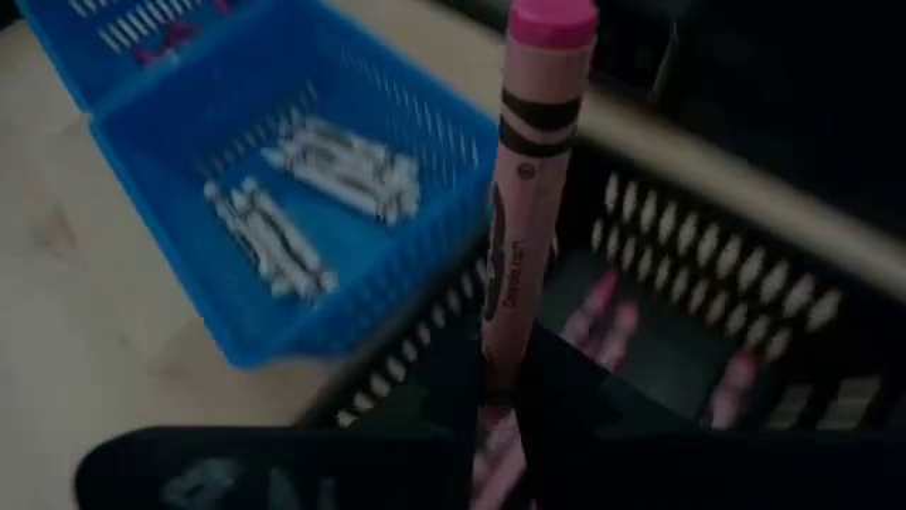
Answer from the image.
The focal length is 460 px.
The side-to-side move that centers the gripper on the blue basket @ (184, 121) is 13.9 cm to the left.
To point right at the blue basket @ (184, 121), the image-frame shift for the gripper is up.
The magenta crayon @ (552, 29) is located 7.7 cm from the end effector's fingertips.
